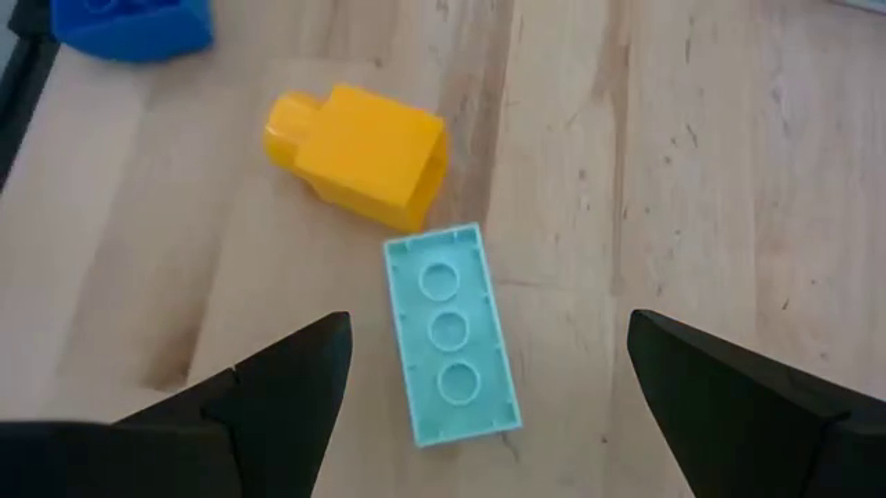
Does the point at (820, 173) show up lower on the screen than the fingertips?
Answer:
no
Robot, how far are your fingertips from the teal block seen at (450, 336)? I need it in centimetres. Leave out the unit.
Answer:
2.7
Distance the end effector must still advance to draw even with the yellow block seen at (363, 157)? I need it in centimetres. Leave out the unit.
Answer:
3.6
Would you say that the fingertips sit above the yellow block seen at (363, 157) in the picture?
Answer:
no
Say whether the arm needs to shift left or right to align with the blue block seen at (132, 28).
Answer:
left
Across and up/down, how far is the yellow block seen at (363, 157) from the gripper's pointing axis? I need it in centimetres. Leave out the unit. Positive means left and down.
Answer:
[3.5, -3.5]
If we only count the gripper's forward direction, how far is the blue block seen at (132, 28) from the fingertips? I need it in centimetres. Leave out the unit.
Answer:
8.1
